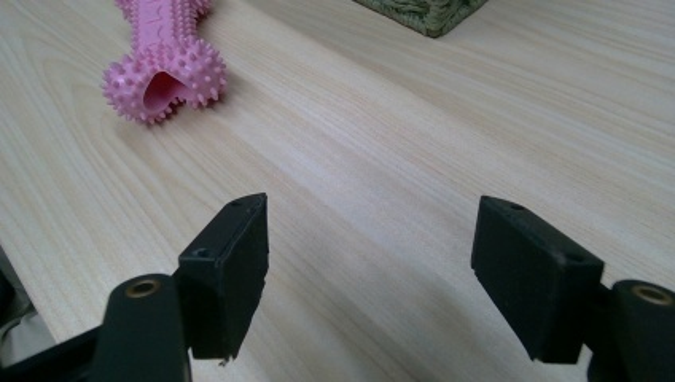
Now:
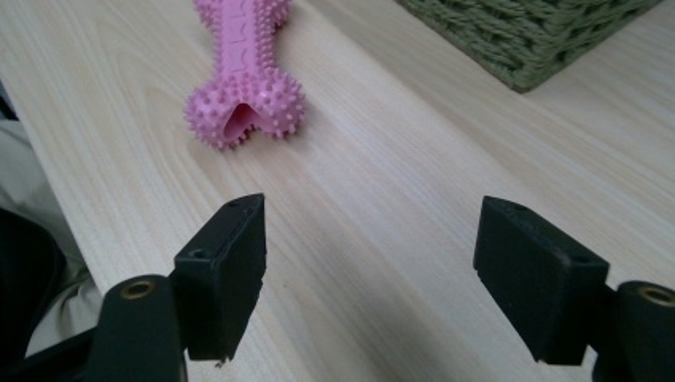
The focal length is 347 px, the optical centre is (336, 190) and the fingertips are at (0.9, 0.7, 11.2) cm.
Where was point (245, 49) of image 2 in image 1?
[161, 26]
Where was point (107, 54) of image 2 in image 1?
[32, 62]
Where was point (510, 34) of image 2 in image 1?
out of view
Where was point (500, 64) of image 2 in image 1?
[411, 13]
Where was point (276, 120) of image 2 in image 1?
[194, 83]
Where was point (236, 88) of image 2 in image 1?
[152, 58]
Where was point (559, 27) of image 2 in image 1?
out of view
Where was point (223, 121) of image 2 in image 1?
[141, 90]
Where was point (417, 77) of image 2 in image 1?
[337, 38]
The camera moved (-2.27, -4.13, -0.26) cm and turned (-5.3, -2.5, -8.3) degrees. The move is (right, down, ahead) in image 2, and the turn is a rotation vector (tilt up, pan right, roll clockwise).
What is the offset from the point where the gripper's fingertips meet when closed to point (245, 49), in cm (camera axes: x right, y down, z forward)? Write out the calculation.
In image 1: (161, 26)
Lens distortion: small
Corrected for the turn = (161, 26) rotated by (5.3, 2.5, 8.3) degrees = (199, -35)
Disparity in y = -35 - 49 = -84 px
Pixels from centre = -35 - 190 = -225 px
Depth = (focal length * move down - pixels from centre * move ahead) / disparity = (347 * (-4.13) - (-225) * (-0.26)) / (-84) = (-1433.11 - 58.5) / (-84) = -1491.61 / (-84) = 17.8 cm
Right of the camera = (x - centre x) * depth / focal length = (245 - 336) * 17.8 / 347 = -4.7 cm
Down from the camera = (y - centre y) * depth / focal length = (49 - 190) * 17.8 / 347 = -7.2 cm
Offset = (right, down, depth) - fingertips = (-4.7, -7.2, 17.8) - (0.9, 0.7, 11.2) = (-5.6, -7.9, 6.6) cm
Is that point where the fingertips would close? no
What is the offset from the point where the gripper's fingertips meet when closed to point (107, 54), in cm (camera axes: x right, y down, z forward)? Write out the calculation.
In image 1: (32, 62)
Lens distortion: small
Corrected for the turn = (32, 62) rotated by (5.3, 2.5, 8.3) degrees = (69, -13)
Disparity in y = -13 - 54 = -67 px
Pixels from centre = -13 - 190 = -203 px
Depth = (focal length * move down - pixels from centre * move ahead) / disparity = (347 * (-4.13) - (-203) * (-0.26)) / (-67) = (-1433.11 - 52.78) / (-67) = -1485.89 / (-67) = 22.2 cm
Right of the camera ~ -14.9 cm
Down from the camera ~ -8.8 cm
Offset = (right, down, depth) - fingertips = (-14.9, -8.8, 22.2) - (0.9, 0.7, 11.2) = (-15.8, -9.5, 11.0) cm
Is that point where the fingertips would close? no
